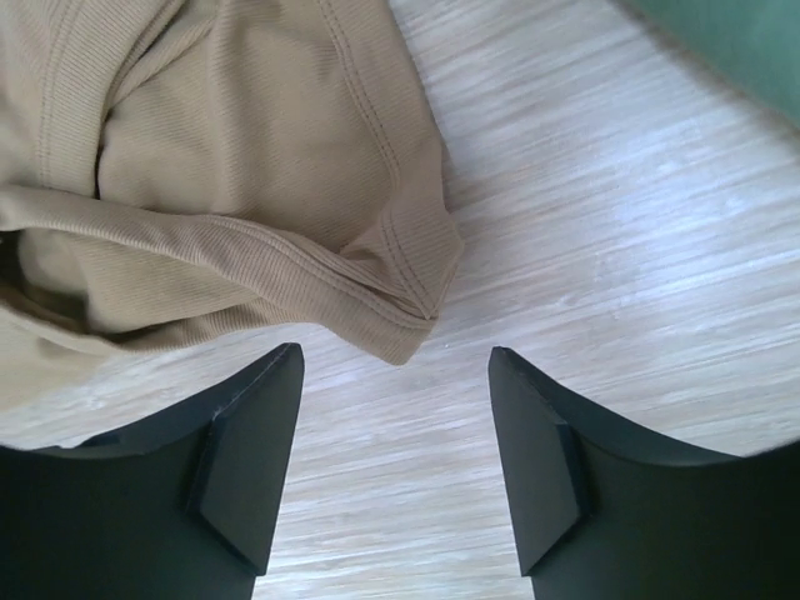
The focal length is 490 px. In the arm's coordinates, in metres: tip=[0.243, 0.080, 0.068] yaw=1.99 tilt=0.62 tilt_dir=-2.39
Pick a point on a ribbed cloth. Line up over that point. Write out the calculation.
Ribbed cloth: pixel (220, 165)
Where the gripper would land: (411, 329)
Gap right in the image: about -0.087 m
Gap up in the image: about 0.055 m
Image right, in the arm's axes = (cos(yaw), sin(yaw)) = (cos(1.99), sin(1.99)) = (-0.407, 0.913)
Image up, in the arm's axes = (-sin(yaw), cos(yaw)) = (-0.913, -0.407)
Move = gap right * image right + gap up * image up = -0.087 * (-0.407, 0.913) + 0.055 * (-0.913, -0.407) = (-0.015, -0.102) m
Goal = tip + move = (0.243, 0.080) + (-0.015, -0.102) = (0.228, -0.022) m
Distance to move = sqrt((-0.015)^2 + (-0.102)^2) = 0.103 m
Lined up already (within 0.02 m)? 0.103 >= 0.02, so no
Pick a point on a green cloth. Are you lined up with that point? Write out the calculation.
Green cloth: pixel (748, 38)
Where the gripper would land: (411, 329)
Gap right in the image: about 0.091 m
Gap up in the image: about 0.092 m
Image right, in the arm's axes = (cos(yaw), sin(yaw)) = (cos(1.99), sin(1.99)) = (-0.407, 0.913)
Image up, in the arm's axes = (-sin(yaw), cos(yaw)) = (-0.913, -0.407)
Move = gap right * image right + gap up * image up = 0.091 * (-0.407, 0.913) + 0.092 * (-0.913, -0.407) = (-0.121, 0.046) m
Goal = tip + move = (0.243, 0.080) + (-0.121, 0.046) = (0.122, 0.126) m
Distance to move = sqrt((-0.121)^2 + 0.046^2) = 0.129 m
Lined up (within 0.02 m)? 0.129 >= 0.02, so no
